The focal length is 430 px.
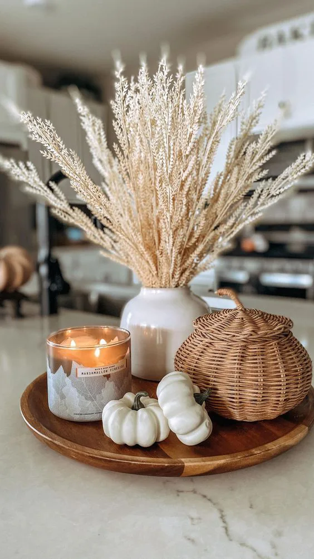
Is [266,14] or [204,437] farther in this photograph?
[266,14]

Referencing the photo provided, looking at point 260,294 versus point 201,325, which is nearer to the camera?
point 201,325

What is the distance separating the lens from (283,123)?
7.84 ft

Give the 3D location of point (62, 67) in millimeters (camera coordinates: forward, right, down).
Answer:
(3635, -797, -1773)

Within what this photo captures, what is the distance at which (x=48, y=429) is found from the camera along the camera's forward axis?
49 centimetres

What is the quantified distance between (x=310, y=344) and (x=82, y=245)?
3.24m

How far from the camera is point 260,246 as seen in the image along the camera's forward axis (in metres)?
3.69

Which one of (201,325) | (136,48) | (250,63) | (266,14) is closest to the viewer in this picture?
(201,325)

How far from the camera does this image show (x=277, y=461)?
47 centimetres

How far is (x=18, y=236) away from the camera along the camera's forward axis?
10.3ft

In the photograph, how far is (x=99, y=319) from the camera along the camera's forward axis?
4.13ft

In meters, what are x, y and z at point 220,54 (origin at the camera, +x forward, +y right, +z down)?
(3.21, 0.47, -1.66)

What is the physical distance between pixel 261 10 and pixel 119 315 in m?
2.20

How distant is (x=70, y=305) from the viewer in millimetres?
1902

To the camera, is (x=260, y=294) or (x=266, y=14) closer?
(x=266, y=14)

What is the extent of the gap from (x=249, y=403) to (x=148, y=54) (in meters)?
3.36

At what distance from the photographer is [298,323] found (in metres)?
1.16

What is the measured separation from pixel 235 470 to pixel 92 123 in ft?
1.64

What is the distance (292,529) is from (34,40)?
11.3 ft

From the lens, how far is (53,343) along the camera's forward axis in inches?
20.3

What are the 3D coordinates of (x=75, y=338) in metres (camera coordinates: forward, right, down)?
(0.60, -0.11, 0.08)

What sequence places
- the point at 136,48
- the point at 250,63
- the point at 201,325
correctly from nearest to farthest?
the point at 201,325, the point at 250,63, the point at 136,48

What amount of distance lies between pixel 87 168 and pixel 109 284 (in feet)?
4.66
